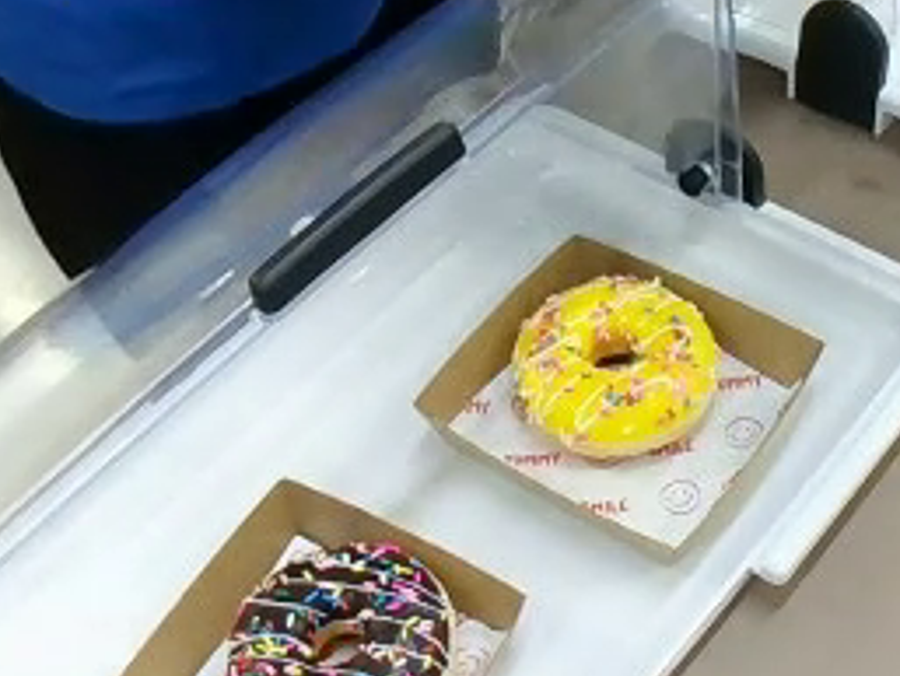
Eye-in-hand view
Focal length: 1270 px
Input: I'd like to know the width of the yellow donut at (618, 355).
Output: 90 millimeters
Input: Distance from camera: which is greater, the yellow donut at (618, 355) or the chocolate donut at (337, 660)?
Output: the yellow donut
